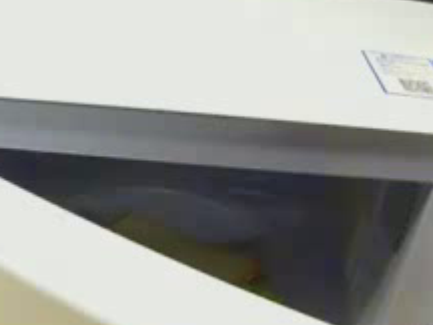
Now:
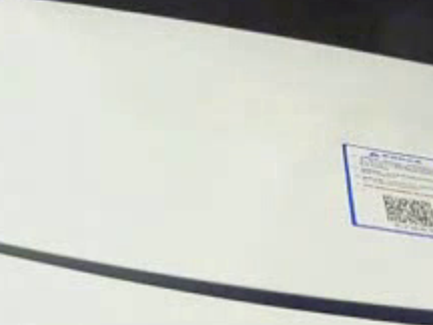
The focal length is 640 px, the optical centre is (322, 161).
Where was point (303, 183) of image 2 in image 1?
[354, 72]
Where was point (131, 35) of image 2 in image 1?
out of view
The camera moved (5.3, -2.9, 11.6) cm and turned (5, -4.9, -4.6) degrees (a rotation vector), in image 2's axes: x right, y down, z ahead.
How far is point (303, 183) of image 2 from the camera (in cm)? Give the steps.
Same point in image 1: (354, 72)
Lens distortion: too large to triangulate
Depth by eye ≈ 20.8 cm
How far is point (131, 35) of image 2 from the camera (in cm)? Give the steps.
Same point in image 1: out of view, so can't triangulate
Depth by eye ≈ 32.1 cm
